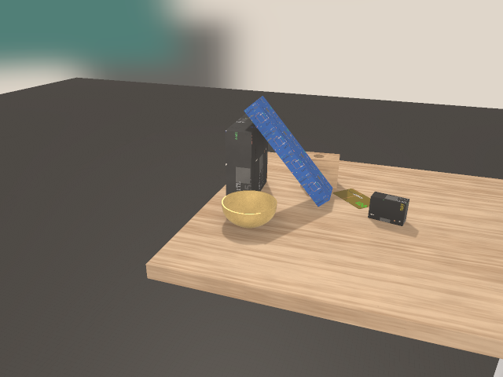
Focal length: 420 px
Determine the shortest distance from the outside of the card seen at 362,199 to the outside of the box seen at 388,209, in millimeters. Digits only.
21
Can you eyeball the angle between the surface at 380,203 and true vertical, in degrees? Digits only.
0
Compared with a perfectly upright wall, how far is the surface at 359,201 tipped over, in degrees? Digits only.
90
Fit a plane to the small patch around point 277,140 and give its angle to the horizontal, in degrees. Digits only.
90
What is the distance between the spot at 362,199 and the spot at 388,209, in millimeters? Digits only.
101
